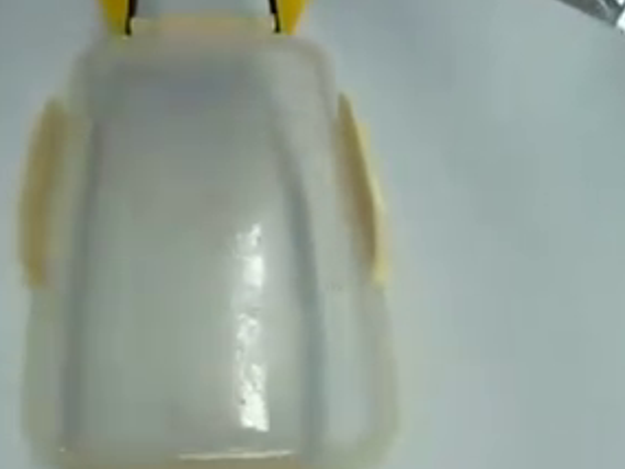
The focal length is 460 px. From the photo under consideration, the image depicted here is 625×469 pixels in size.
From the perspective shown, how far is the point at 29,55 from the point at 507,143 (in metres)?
0.331

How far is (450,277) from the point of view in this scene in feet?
0.799

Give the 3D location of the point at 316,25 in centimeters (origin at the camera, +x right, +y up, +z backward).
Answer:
(0.9, 15.4, -31.9)

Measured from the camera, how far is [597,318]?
0.269m

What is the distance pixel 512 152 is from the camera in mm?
313

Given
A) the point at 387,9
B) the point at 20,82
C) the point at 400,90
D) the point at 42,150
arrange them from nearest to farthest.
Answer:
the point at 42,150, the point at 20,82, the point at 400,90, the point at 387,9

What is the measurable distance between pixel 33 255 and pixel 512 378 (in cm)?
24.6

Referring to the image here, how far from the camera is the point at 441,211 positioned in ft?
0.864

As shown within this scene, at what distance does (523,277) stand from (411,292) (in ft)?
0.276

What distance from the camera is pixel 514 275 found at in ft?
0.851

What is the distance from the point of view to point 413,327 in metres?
0.223

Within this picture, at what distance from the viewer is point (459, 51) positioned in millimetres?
360

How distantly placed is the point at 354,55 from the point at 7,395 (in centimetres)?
29.4

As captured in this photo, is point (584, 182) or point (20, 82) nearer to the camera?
point (20, 82)

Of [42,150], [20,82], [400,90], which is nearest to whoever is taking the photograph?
[42,150]

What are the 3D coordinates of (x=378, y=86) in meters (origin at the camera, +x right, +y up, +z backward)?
(0.047, 0.099, -0.301)

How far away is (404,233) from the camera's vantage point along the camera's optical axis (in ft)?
0.812

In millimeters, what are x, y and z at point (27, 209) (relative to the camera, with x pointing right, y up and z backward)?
(-130, 14, -185)

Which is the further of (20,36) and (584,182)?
(584,182)

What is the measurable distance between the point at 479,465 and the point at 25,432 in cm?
20.9

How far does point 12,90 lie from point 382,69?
24.4 centimetres

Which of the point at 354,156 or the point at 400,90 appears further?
the point at 400,90

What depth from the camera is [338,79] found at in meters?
0.292
